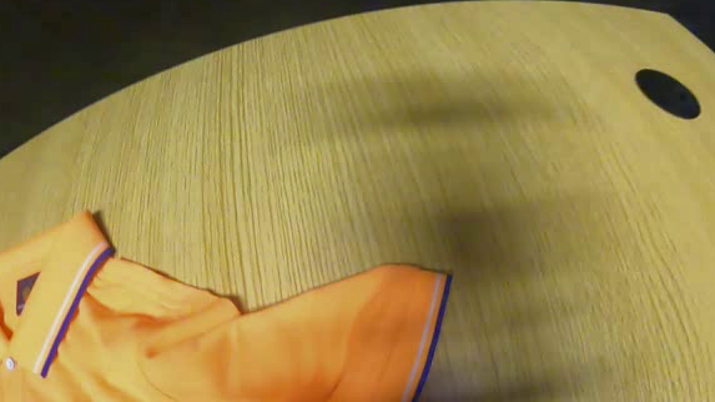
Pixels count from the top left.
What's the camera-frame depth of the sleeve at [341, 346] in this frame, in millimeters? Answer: Around 162 mm.
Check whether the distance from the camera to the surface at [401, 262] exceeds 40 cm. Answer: No.
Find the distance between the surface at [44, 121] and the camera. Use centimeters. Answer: 30.0 cm.
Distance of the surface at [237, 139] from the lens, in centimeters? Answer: It's 24.3 cm away.
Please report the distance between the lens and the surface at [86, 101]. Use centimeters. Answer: 30.4 cm from the camera.
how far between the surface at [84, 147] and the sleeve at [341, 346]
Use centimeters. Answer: The distance is about 28.0 cm.
